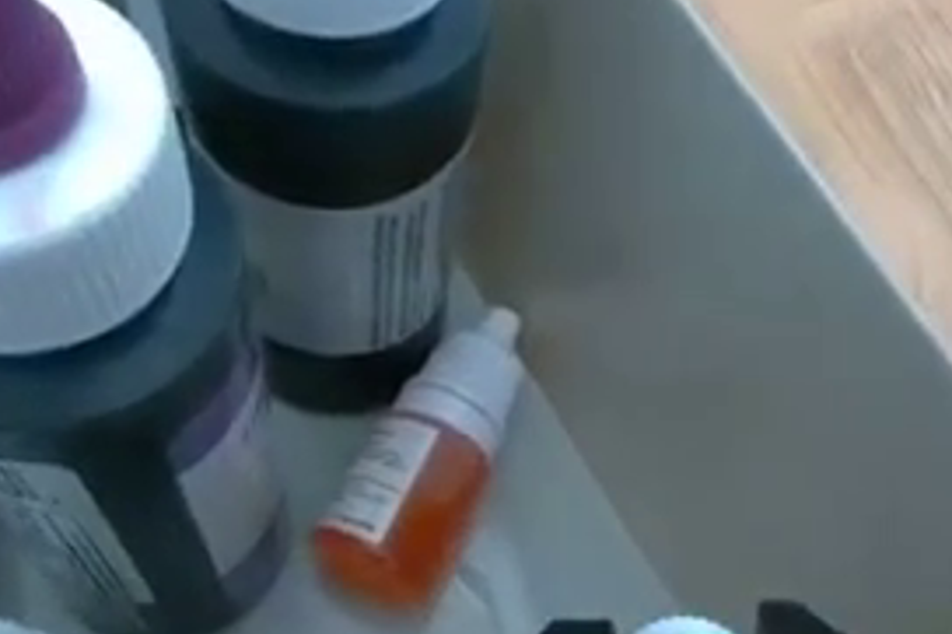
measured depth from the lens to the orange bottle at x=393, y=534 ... 15 cm
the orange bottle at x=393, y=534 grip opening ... 2 cm
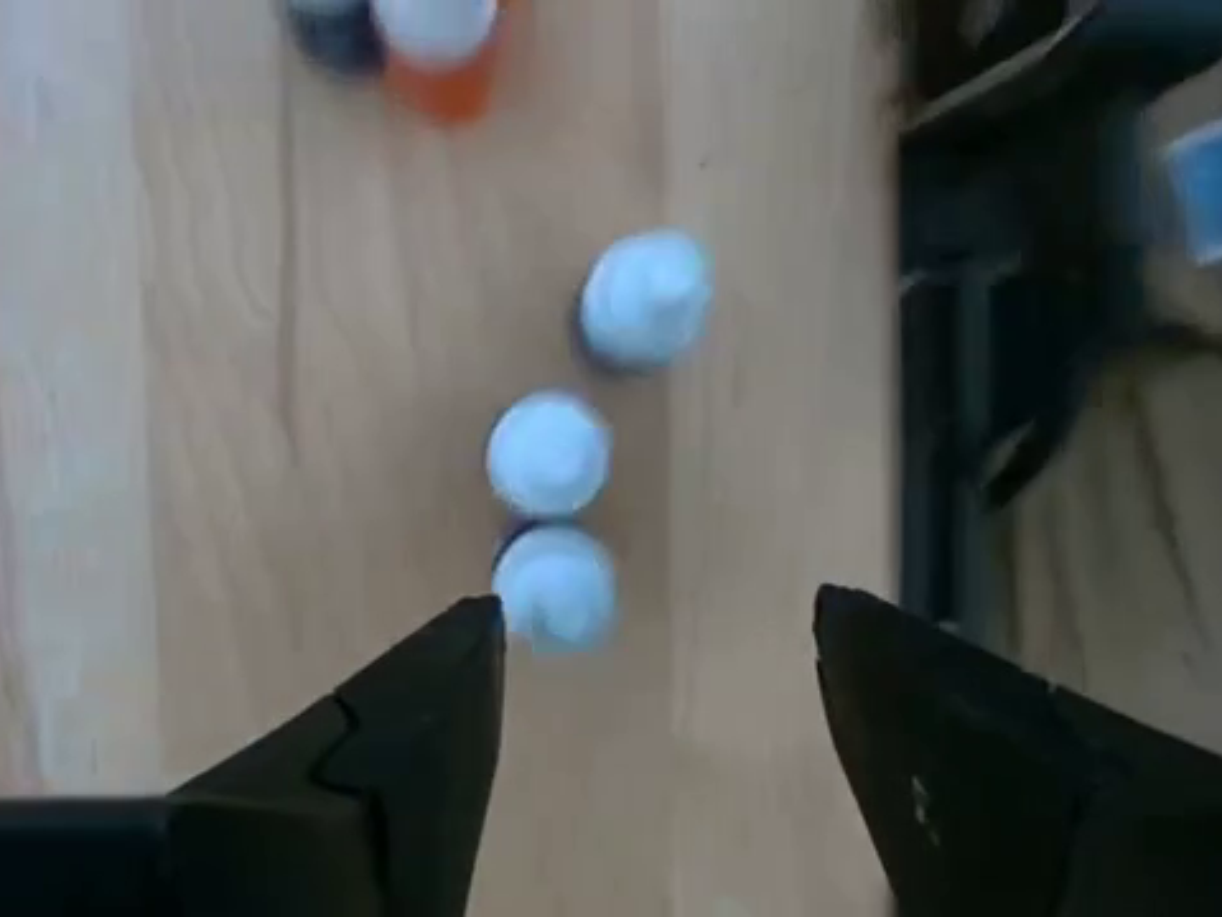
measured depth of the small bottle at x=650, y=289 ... 11 cm
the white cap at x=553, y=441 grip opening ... 2 cm
